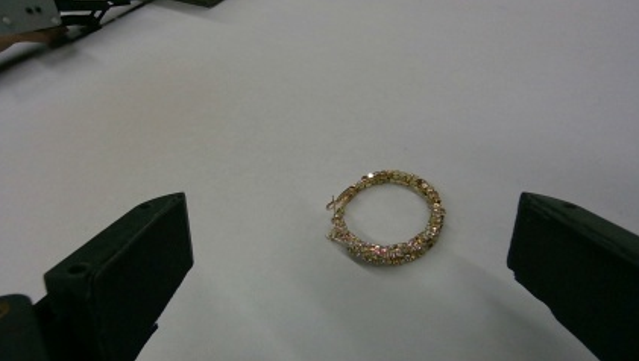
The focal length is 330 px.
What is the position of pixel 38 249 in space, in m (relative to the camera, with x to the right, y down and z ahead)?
(-0.152, 0.037, 0.177)

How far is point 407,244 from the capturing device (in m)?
0.125

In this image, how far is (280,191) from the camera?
16.3 cm

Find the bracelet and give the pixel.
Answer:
(387, 251)

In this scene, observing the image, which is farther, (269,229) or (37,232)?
(37,232)

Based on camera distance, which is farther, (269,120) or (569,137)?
(269,120)

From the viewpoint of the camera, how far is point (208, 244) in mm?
152

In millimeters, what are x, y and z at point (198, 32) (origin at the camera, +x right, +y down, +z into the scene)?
(-117, -142, 315)

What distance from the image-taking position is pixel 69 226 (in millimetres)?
183

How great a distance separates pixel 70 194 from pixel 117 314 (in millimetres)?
183

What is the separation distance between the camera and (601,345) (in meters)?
0.066

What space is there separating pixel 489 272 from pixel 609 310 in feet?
0.177

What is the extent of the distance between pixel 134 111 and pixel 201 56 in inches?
2.89

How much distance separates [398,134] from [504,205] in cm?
6.1

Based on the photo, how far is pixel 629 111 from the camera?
0.145 metres

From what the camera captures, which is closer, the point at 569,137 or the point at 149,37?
the point at 569,137

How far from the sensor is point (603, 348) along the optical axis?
65mm

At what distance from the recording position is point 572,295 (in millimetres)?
71
